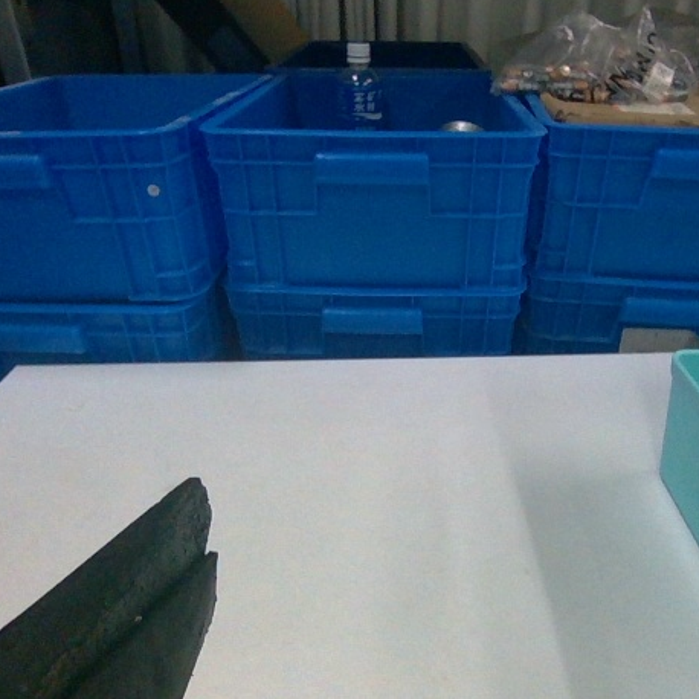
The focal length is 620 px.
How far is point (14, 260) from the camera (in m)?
0.571
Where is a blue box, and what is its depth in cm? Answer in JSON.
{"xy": [284, 321], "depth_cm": 64.8}
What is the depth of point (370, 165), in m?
0.549
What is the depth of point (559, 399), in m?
0.554
